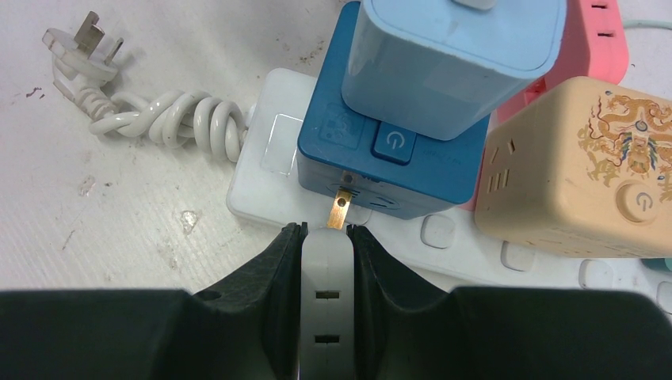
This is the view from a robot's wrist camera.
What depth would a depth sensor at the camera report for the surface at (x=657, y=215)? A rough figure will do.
0.11 metres.

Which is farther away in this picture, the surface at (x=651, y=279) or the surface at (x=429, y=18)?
The surface at (x=651, y=279).

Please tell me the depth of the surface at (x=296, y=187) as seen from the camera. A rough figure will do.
0.17 metres.

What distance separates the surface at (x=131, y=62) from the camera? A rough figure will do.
0.20 metres.

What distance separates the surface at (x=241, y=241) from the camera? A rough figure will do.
0.19 metres.

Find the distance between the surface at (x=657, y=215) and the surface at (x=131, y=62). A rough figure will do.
0.25 metres.

